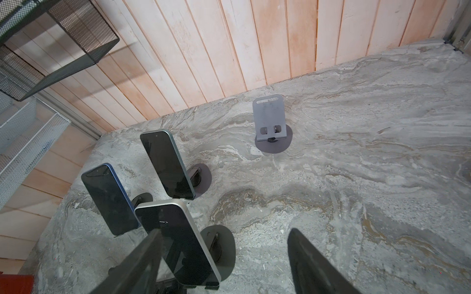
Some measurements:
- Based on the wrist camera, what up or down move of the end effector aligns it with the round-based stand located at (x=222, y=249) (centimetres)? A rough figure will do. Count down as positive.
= 20
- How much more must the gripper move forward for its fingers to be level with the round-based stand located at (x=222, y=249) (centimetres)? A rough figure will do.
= 12
